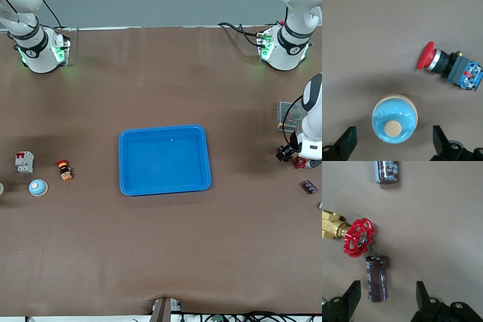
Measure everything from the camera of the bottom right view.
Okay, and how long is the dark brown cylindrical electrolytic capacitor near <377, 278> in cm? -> Approximately 6.6 cm.
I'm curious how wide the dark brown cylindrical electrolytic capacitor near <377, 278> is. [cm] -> About 2.6 cm, judging by the image.
